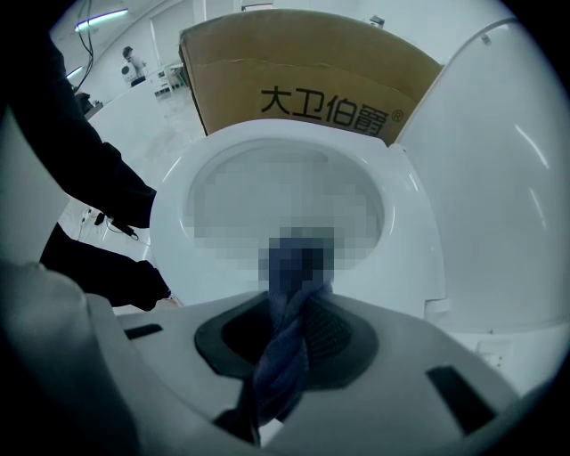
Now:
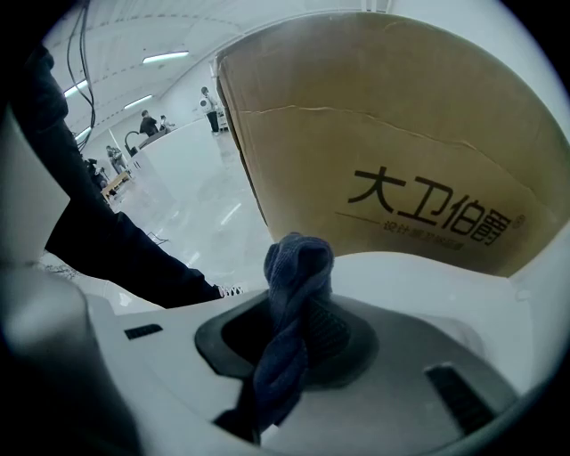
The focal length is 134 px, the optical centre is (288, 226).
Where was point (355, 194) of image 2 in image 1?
[264, 105]
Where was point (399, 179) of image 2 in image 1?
[286, 91]
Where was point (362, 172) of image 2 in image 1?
[265, 90]
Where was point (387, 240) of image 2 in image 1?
hidden
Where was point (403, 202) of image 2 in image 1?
[293, 106]
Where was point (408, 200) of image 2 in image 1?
[296, 104]
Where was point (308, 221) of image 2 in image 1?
hidden
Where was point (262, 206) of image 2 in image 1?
[208, 130]
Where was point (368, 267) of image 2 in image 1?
[259, 124]
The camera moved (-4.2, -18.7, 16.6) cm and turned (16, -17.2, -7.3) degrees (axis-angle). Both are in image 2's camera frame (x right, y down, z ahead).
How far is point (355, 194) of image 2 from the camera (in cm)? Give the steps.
Match in image 1: (264, 105)
Lens distortion: too large to triangulate
Depth by eye ≈ 21.6 cm
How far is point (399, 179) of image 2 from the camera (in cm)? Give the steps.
Match in image 1: (286, 91)
Lens distortion: too large to triangulate
Depth by eye ≈ 16.2 cm
